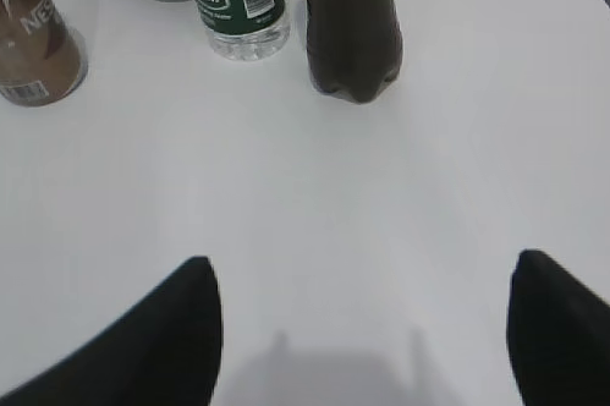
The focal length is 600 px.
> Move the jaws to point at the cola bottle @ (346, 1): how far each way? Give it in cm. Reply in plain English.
Lining up the fingers on the cola bottle @ (346, 1) means moving them 0.7cm to the left and 2.5cm up.
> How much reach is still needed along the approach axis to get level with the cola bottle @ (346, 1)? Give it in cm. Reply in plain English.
The gripper's remaining advance to be level with the cola bottle @ (346, 1) is 22.6cm.
